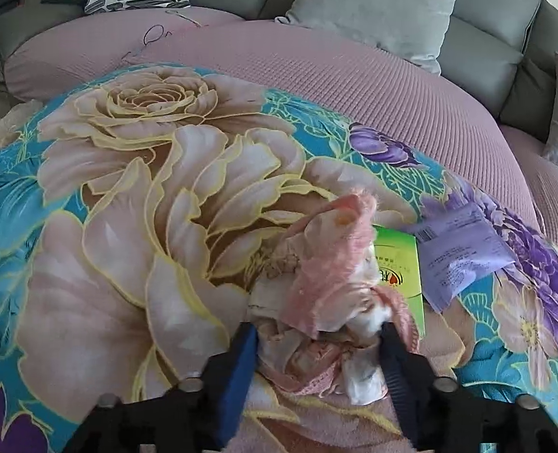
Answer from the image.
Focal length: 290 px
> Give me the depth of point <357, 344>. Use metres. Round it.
0.10
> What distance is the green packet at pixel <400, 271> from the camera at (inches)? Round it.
5
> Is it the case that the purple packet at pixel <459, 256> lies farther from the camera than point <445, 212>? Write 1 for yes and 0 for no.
0
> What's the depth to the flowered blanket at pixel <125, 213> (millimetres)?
153
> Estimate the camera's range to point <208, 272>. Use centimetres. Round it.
14
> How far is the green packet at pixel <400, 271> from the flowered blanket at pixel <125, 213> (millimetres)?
153
